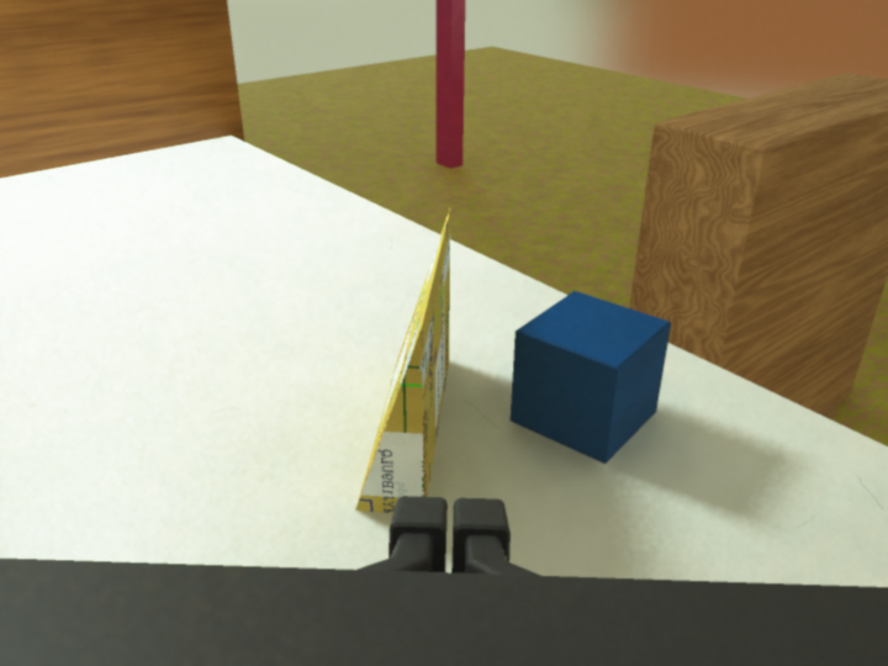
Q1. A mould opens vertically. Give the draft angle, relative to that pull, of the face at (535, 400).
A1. 0°

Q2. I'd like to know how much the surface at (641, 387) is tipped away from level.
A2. 90°

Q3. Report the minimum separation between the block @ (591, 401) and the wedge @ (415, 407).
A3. 3 cm

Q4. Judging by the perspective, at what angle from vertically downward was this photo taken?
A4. 60°

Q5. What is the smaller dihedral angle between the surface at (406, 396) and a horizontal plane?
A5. 90°

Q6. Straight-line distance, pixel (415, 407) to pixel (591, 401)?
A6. 7 cm

